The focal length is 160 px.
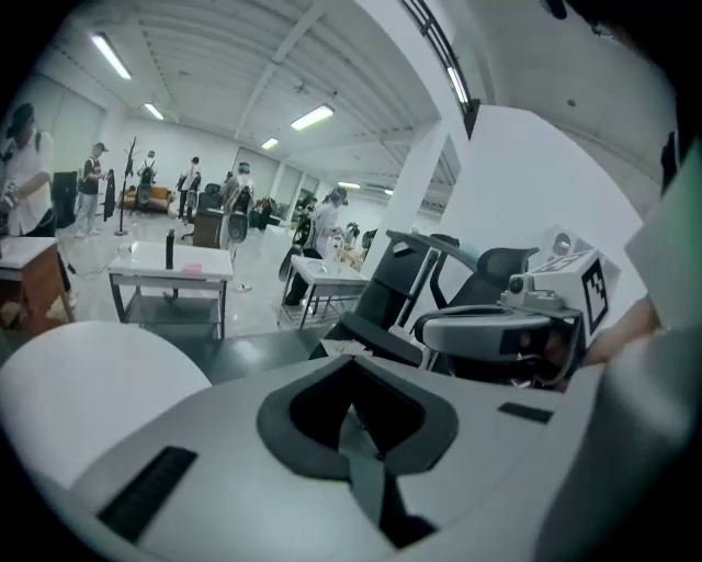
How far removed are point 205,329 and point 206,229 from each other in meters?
2.111

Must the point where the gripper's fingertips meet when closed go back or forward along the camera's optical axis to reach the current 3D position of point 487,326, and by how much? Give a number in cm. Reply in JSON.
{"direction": "back", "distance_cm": 2.1}

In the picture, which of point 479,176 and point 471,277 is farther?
point 479,176

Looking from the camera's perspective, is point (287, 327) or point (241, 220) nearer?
point (287, 327)

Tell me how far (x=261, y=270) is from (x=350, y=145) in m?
2.910

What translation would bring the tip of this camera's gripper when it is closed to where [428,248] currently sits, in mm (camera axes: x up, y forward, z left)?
(225, 802, -450)

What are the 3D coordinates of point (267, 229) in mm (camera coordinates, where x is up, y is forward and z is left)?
(1145, 3635, 1993)

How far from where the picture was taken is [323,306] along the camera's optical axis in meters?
2.050

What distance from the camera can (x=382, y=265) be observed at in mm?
1119

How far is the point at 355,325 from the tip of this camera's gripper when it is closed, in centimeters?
30.7

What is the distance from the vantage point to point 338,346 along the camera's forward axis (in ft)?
2.193

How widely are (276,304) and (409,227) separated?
183.8cm

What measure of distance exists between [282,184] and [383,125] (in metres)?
3.566

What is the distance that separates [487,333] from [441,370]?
59.6cm

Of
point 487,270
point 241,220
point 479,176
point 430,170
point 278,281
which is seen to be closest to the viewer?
point 487,270

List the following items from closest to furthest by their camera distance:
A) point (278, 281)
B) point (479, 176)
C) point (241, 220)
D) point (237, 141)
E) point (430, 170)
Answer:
1. point (430, 170)
2. point (479, 176)
3. point (241, 220)
4. point (278, 281)
5. point (237, 141)

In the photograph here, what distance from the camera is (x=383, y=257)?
1135 mm

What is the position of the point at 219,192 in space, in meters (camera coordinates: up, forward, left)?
(1.597, 2.420, 2.443)

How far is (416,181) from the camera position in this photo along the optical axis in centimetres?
144.5

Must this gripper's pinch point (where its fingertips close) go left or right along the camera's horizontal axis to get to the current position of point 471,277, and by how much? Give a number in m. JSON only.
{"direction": "right", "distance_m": 0.634}

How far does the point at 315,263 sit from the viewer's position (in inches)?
62.34

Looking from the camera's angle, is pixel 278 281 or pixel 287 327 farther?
pixel 278 281

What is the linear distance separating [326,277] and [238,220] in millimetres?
1896

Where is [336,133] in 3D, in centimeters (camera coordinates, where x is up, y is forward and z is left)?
(287.0, 266.3, 28.2)

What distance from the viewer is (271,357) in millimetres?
977

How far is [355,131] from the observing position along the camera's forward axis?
2413 millimetres

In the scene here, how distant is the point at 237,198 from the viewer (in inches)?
80.83
